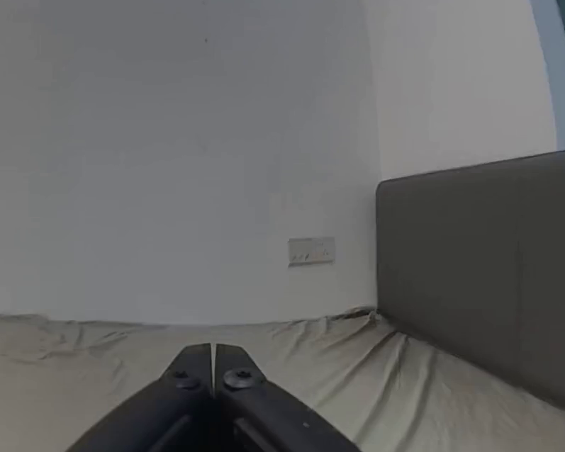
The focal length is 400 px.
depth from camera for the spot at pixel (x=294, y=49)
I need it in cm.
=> 143.8 centimeters.
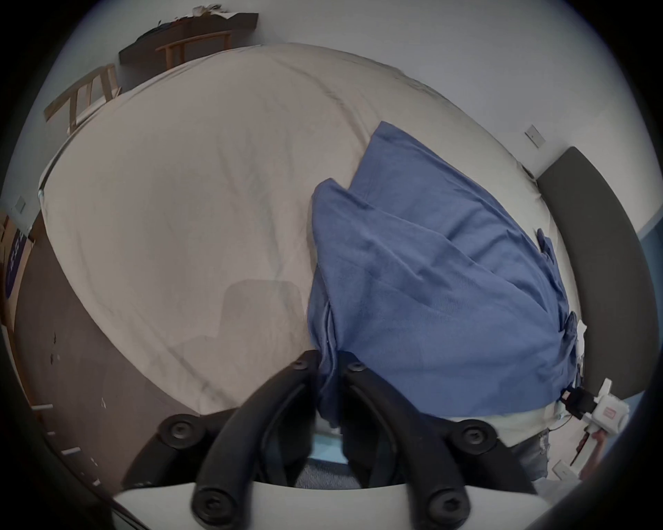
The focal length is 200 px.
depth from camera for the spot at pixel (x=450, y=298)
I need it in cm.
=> 14.9 centimeters.
